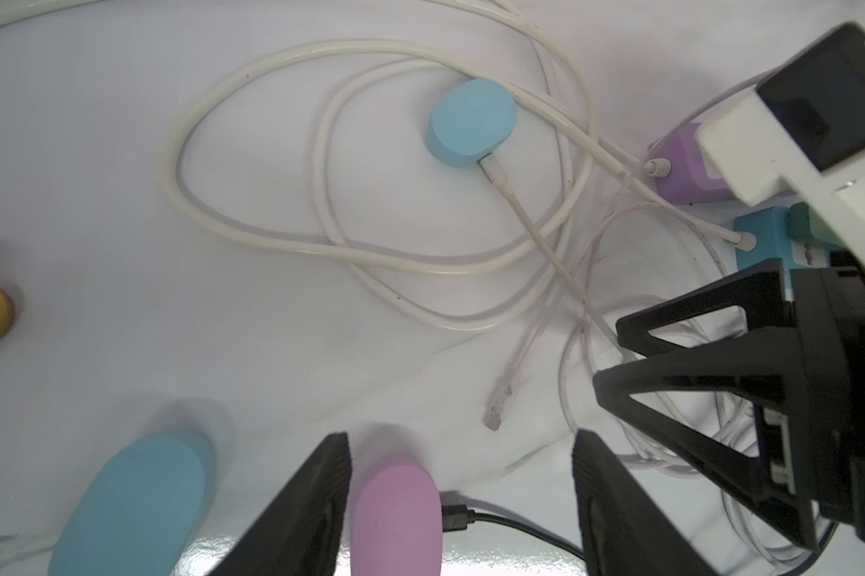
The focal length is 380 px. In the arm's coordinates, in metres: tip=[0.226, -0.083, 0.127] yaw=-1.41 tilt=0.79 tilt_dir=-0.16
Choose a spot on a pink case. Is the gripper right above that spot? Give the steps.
Pink case: at (396, 516)
Spot straight below the gripper: (398, 401)
Offset right in the image ≈ -0.002 m
Offset up in the image ≈ -0.042 m
Image right, in the arm's axes = (cos(yaw), sin(yaw)) = (cos(-1.41), sin(-1.41)) = (0.160, -0.987)
Image up, in the arm's axes = (-sin(yaw), cos(yaw)) = (0.987, 0.160)
Move = offset right × image right + offset up × image up = -0.002 × (0.160, -0.987) + (-0.042) × (0.987, 0.160) = (-0.042, -0.005) m
Goal = tip + move = (0.226, -0.083) + (-0.042, -0.005) = (0.184, -0.088) m
Length of the move = √((-0.042)² + (-0.005)²) = 0.042 m
Lined up (within 0.02 m)? 0.042 ≥ 0.02, so no
